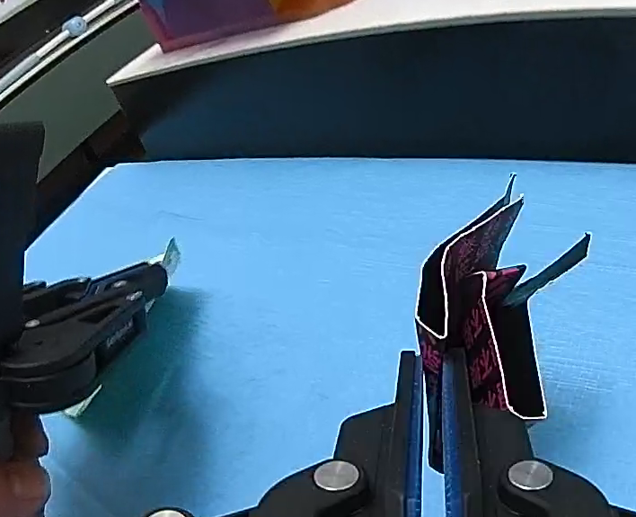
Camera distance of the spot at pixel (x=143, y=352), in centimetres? 34.5 centimeters
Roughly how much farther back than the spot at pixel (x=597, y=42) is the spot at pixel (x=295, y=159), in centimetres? 20.2 centimeters
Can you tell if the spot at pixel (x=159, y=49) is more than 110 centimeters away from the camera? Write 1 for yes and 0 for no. 0
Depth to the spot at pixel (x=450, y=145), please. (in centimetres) 35.2 centimeters
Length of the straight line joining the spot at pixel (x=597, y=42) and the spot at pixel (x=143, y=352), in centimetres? 32.7 centimeters
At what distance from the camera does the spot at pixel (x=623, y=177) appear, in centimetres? 27.5 centimeters
